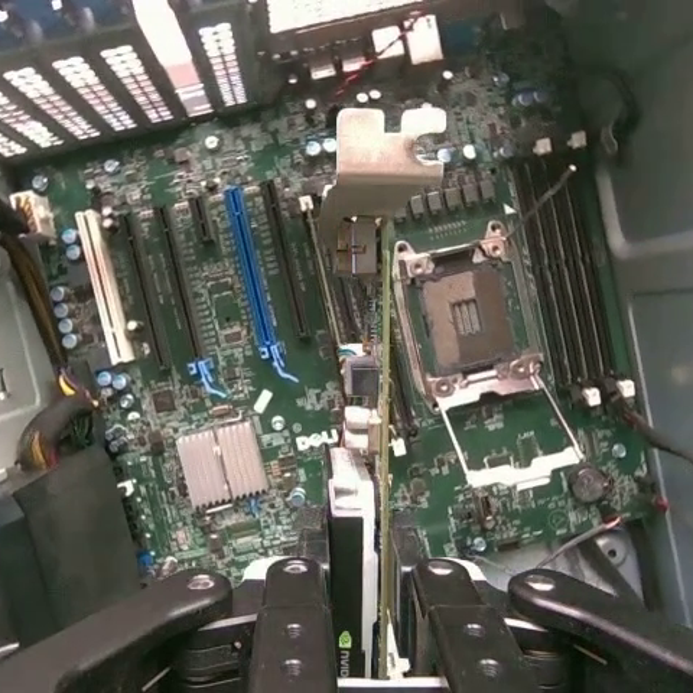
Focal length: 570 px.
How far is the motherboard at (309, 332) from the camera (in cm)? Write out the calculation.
Real size ≈ 30.3 cm
Edges: (98, 383), (606, 262)
Apparent size = √((606 - 98)² + (383 - 262)²) = 522 px
Distance from the camera = focal length · real size / apparent size = 570 · 30.3 / 522 = 33.1 cm
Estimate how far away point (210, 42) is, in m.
0.240
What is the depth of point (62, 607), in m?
0.226
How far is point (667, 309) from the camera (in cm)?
29.7
